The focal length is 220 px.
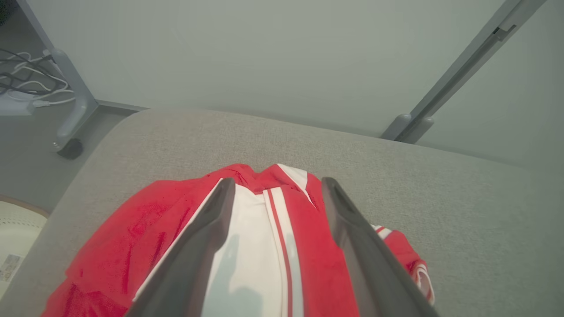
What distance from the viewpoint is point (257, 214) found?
0.628 ft

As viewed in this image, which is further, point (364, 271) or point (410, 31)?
point (410, 31)

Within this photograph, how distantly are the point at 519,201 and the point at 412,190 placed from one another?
0.600 ft

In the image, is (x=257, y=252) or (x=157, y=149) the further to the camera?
(x=157, y=149)

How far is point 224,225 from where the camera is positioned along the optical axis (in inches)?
3.30

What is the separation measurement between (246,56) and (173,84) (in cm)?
22.9

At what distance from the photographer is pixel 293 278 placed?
166 millimetres

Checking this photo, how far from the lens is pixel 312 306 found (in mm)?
156

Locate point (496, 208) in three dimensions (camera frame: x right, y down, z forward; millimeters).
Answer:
(294, 76, 282)

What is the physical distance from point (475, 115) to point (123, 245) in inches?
31.79

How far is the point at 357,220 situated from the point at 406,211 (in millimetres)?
224

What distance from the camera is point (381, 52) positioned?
18.31 inches

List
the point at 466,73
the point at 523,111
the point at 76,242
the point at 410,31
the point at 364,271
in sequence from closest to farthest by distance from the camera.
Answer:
the point at 364,271 < the point at 76,242 < the point at 410,31 < the point at 466,73 < the point at 523,111

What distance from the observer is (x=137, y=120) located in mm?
312

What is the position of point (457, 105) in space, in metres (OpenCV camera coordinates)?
(0.475, -0.127, 0.568)

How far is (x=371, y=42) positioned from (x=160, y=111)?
1.403 feet

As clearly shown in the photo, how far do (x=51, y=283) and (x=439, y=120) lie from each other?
2.705 feet

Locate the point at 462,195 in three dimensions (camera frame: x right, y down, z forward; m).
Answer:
(0.248, 0.058, 0.287)

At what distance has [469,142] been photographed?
67.8 centimetres

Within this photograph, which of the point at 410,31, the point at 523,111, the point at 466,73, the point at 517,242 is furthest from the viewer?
the point at 523,111

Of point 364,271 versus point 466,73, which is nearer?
point 364,271

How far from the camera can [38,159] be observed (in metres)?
0.583

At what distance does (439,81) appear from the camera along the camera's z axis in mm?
516
